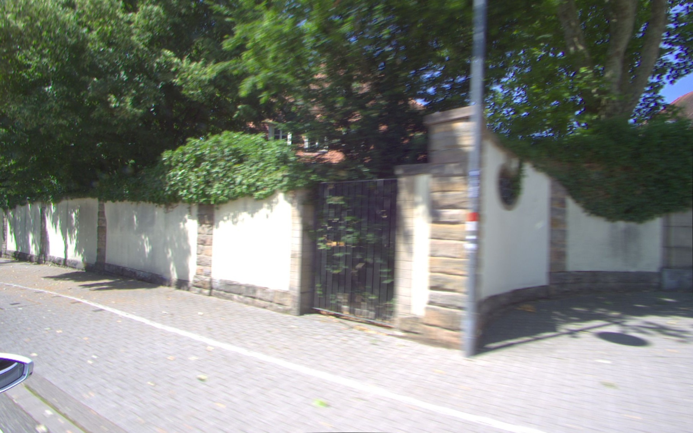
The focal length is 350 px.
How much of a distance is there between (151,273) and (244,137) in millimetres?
4203

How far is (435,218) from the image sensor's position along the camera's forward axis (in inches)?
177

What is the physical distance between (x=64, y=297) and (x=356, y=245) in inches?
241

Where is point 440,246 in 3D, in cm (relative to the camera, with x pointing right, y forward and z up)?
(117, 443, -28)

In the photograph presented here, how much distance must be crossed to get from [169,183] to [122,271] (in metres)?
3.63

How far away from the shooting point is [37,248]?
1434 cm

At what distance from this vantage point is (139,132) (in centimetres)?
883

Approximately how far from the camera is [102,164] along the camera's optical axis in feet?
39.8

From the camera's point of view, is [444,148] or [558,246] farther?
[558,246]

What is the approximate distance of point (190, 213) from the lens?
7.88 metres

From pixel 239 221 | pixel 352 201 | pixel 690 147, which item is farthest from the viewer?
pixel 690 147

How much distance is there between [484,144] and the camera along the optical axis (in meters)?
4.49

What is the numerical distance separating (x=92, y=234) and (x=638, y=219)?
1486 centimetres

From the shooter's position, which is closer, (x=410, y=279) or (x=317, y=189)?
(x=410, y=279)

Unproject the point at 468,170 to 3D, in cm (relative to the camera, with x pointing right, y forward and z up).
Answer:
(146, 426, 60)

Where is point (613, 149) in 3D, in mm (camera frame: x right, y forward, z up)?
(5666, 7531, 1503)

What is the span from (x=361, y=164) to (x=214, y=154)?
9.83 feet

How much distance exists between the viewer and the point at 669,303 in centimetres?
686

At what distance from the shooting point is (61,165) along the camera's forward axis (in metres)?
11.3

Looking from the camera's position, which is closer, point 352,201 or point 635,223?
point 352,201

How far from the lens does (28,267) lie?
12546 millimetres

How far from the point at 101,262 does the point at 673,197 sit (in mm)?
14820

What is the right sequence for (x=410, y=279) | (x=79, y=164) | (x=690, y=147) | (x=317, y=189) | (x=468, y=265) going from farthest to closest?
(x=79, y=164)
(x=690, y=147)
(x=317, y=189)
(x=410, y=279)
(x=468, y=265)
